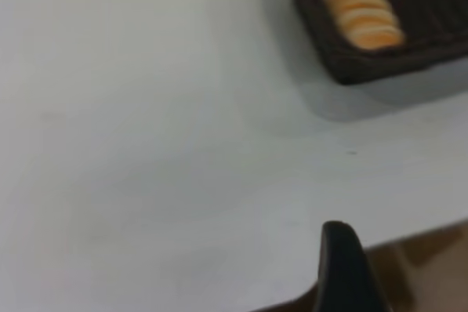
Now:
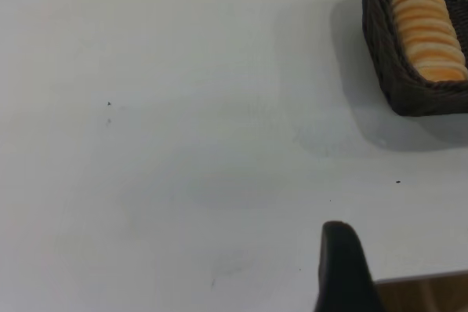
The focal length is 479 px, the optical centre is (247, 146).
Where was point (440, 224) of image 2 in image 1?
[398, 186]
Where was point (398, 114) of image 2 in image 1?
[342, 84]
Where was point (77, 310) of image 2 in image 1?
out of view
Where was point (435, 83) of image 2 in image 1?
[370, 50]
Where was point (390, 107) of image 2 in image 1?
[332, 79]
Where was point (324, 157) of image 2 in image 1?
[276, 140]
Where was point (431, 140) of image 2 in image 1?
[377, 105]
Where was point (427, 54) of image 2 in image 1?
[359, 21]
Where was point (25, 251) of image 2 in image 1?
out of view
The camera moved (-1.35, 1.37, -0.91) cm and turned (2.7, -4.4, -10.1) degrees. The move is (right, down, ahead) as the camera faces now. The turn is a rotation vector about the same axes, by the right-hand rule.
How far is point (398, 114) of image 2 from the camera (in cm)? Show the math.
In image 1: (342, 84)
Lens distortion: small
Corrected for the turn = (342, 84) rotated by (-2.7, 4.4, 10.1) degrees = (388, 127)
Shift in y = 127 - 114 = 13 px
Pixels from centre = 127 - 146 = -19 px
Depth = (focal length · move down - pixels from centre · move ahead) / shift = (479 · 1.37 - (-19) · (-0.91)) / 13 = (656.23 - 17.29) / 13 = 638.94 / 13 = 49.1 cm
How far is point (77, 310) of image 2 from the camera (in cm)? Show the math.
In image 1: out of view, so can't triangulate
Depth ≈ 40.6 cm
